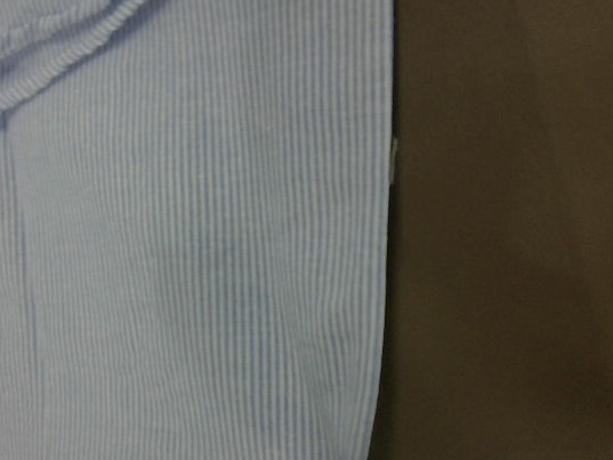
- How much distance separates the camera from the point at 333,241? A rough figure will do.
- 17 centimetres
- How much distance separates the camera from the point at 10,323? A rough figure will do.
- 23 centimetres
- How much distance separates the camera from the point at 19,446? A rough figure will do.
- 24 centimetres
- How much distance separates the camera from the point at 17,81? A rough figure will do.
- 21 centimetres
